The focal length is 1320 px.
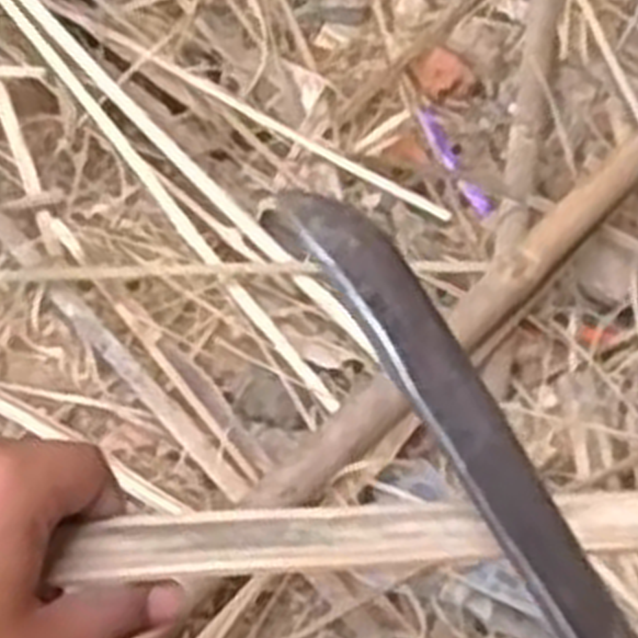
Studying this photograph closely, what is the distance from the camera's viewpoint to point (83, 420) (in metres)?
0.970

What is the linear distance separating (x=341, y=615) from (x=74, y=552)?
0.483 m

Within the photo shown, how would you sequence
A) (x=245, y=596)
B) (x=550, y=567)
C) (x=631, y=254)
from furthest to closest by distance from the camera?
(x=631, y=254), (x=245, y=596), (x=550, y=567)

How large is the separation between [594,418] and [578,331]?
0.267 feet

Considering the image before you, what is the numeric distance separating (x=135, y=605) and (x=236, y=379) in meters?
0.569

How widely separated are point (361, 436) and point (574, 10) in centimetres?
53.6

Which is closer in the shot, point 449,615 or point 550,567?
point 550,567

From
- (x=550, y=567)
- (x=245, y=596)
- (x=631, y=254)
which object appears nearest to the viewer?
(x=550, y=567)

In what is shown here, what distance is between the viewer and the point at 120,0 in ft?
3.911

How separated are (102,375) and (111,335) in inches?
1.34

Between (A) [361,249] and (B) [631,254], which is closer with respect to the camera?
(A) [361,249]

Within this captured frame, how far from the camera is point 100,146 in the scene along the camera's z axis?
1118 mm

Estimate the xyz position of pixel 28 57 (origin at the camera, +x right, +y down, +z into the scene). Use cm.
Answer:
(-25.1, -22.6, 113.0)

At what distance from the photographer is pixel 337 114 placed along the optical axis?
1.144 meters

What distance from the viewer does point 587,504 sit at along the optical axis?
45.7 cm

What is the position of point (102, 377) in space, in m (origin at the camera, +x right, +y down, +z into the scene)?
(-0.164, 0.044, 0.987)

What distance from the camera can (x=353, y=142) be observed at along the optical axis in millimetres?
1137

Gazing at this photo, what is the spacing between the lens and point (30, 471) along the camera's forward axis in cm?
40.1

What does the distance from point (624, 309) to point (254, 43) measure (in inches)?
16.03

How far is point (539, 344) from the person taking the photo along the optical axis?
106.1cm

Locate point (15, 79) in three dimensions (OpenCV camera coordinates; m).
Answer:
(-0.259, -0.204, 1.114)

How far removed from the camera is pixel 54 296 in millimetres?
1015
